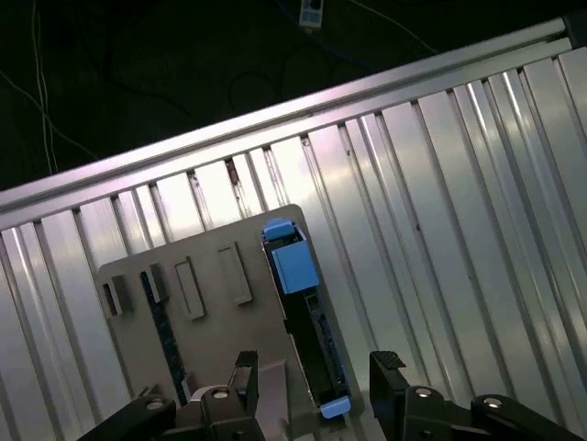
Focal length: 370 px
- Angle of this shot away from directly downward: 3°
